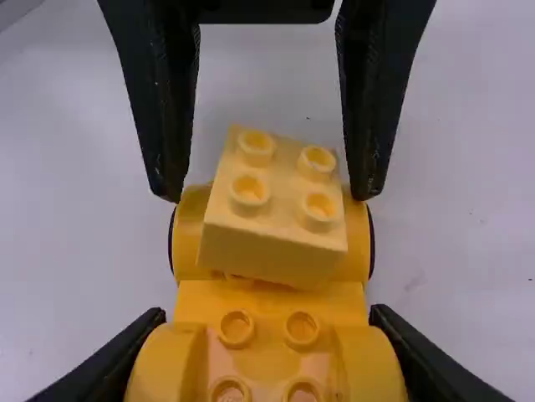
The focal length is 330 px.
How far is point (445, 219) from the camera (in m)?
0.13
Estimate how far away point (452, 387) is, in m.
0.05
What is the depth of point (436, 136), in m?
0.16
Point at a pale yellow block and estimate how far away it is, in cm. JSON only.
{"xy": [272, 205], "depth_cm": 7.8}
